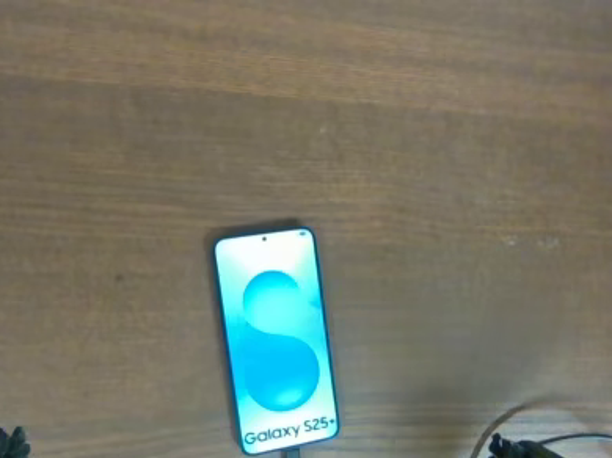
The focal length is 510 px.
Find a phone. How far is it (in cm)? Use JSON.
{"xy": [264, 261], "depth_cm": 36.3}
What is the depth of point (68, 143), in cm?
34.0
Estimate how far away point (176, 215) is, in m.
0.358
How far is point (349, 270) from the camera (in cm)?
38.8
